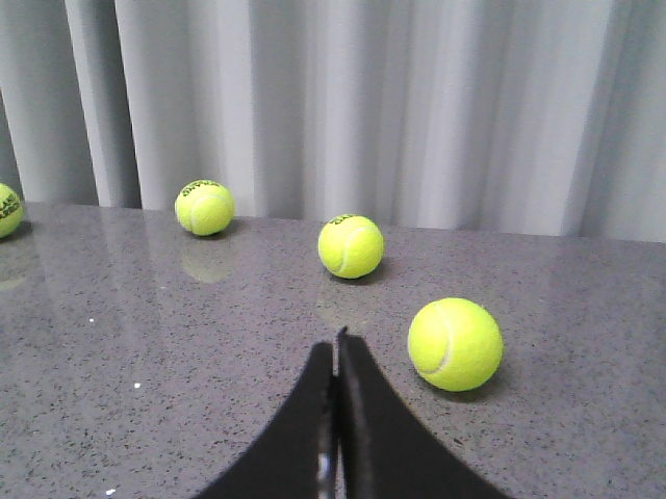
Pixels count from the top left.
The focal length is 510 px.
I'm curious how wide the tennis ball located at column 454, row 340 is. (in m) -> around 0.065m
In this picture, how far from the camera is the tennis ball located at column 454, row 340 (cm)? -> around 35.0cm
